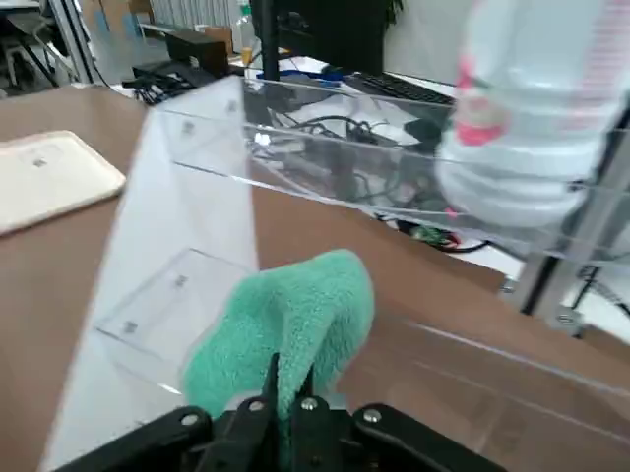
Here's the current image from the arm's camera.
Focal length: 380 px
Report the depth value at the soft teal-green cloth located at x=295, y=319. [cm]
About 14 cm.
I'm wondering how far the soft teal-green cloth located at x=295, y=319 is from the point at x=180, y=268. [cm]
About 13 cm apart.
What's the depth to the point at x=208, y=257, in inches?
Estimated at 11 in.
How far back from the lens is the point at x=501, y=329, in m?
Roughly 0.35 m from the viewpoint.
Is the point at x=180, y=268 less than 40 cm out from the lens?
yep
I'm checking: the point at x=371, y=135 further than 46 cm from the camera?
nope
